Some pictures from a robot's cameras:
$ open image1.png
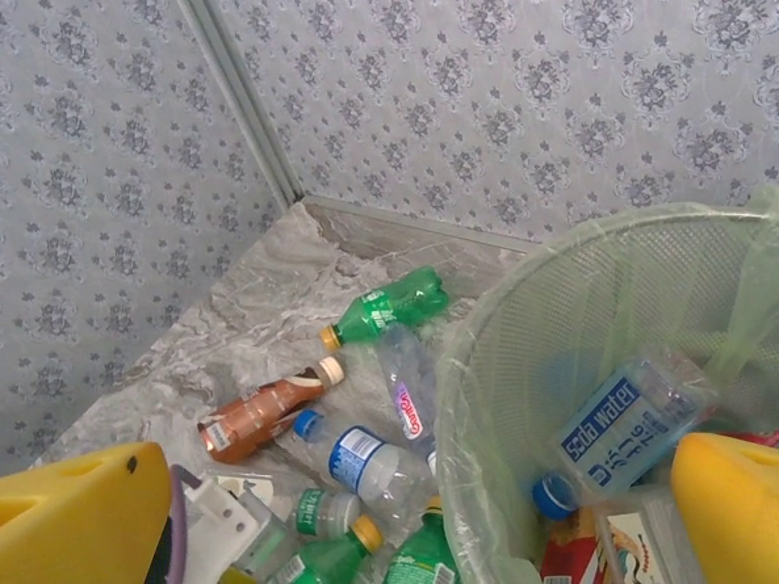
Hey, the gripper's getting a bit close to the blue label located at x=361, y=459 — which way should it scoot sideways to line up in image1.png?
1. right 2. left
2
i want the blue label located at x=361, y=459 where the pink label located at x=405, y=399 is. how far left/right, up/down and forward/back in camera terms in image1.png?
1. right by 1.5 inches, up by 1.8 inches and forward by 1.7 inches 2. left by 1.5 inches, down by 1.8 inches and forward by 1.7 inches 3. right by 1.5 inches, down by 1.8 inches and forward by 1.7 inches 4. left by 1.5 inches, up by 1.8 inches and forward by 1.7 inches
1
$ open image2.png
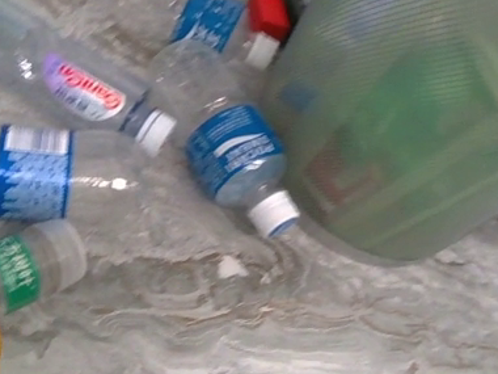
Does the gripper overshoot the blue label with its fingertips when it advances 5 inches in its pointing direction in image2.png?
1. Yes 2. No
2
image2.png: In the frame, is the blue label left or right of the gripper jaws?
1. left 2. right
1
